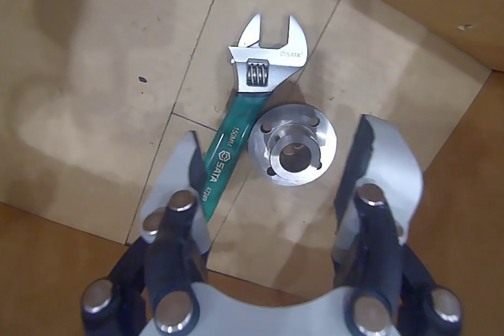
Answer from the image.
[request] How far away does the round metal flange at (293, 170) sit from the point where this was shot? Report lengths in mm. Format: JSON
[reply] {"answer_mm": 158}
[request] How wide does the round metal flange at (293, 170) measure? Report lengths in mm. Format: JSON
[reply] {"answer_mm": 52}
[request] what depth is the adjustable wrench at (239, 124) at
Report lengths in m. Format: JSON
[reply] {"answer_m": 0.16}
